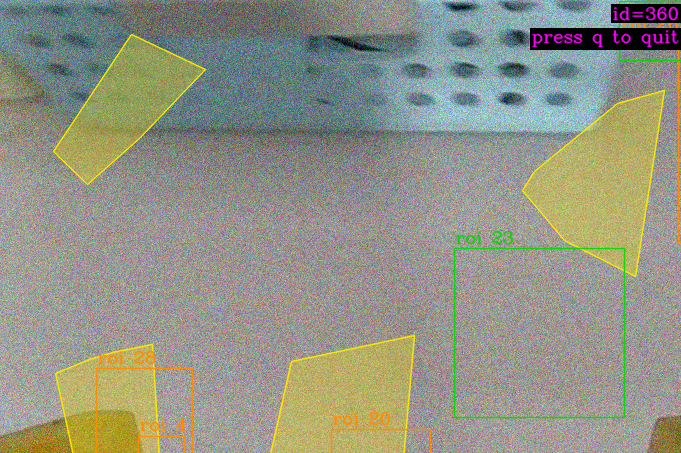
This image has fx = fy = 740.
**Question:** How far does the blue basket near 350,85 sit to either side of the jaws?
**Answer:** Measured sideways from the fingers, the position of the blue basket near 350,85 is 0.013 meters to the left.

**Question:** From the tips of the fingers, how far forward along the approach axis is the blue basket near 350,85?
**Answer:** The axial distance from the jaws to the blue basket near 350,85 is 0.150 meters.

